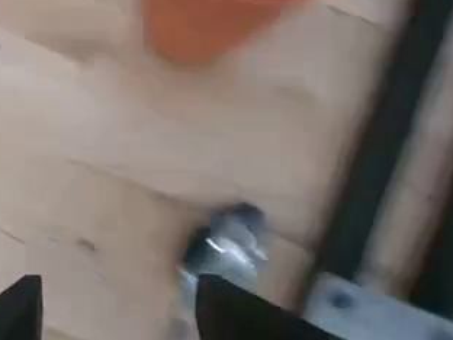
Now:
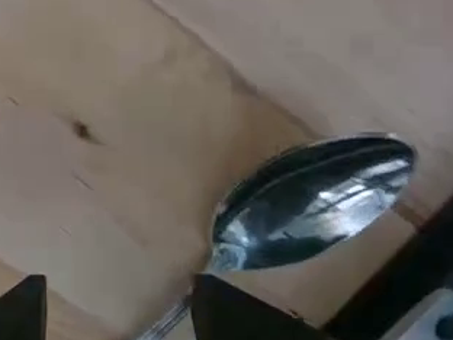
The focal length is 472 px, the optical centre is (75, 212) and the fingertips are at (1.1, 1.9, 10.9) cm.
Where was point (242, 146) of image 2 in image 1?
[175, 230]
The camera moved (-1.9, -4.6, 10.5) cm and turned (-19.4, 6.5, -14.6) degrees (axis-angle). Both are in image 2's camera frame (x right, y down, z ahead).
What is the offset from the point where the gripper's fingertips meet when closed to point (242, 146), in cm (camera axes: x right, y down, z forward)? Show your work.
Same point in image 1: (175, 230)
Lens distortion: small
With the camera's turn undone = (175, 230) rotated by (19.4, -6.5, 14.6) degrees = (136, 87)
Parallax in x = 136 - 242 = -106 px
Pixels from centre = 136 - 75 = 61 px
Depth = (focal length * move right - pixels from centre * move ahead) / parallax = (472 * (-1.9) - 61 * 10.5) / (-106) = (-896.8 - 640.5) / (-106) = -1537.3 / (-106) = 14.5 cm
Right of the camera = (x - centre x) * depth / focal length = (242 - 75) * 14.5 / 472 = 5.1 cm
Down from the camera = (y - centre y) * depth / focal length = (146 - 212) * 14.5 / 472 = -2.0 cm
Offset = (right, down, depth) - fingertips = (5.1, -2.0, 14.5) - (1.1, 1.9, 10.9) = (4.0, -3.9, 3.6) cm
Between the fingers? no
